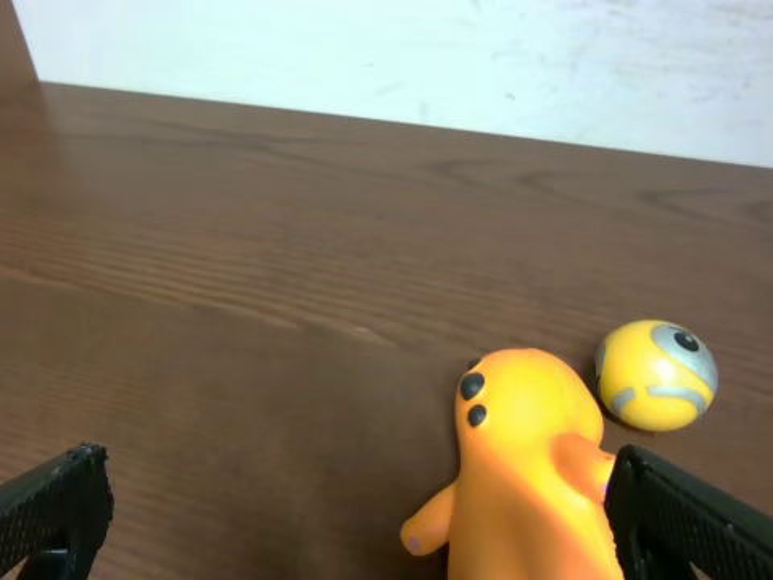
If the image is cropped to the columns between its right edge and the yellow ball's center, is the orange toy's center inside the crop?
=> no
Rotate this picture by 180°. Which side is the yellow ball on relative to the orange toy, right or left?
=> left
